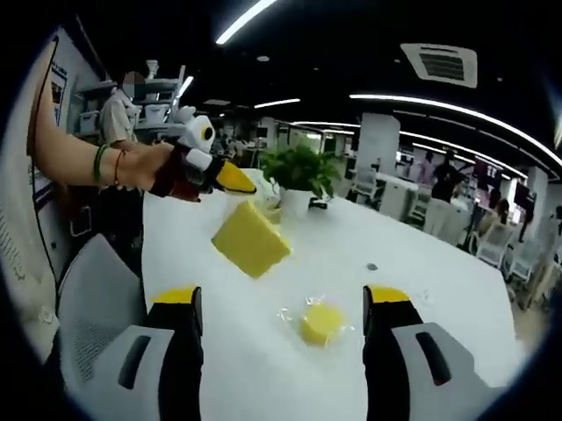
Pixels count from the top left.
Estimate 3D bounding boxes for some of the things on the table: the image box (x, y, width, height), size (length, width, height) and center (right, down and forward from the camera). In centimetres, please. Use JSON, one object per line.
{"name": "yellow round object", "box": [301, 303, 43, 42], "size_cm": [7.2, 7.2, 3.9], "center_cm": [7.8, 22.1, 30.4]}

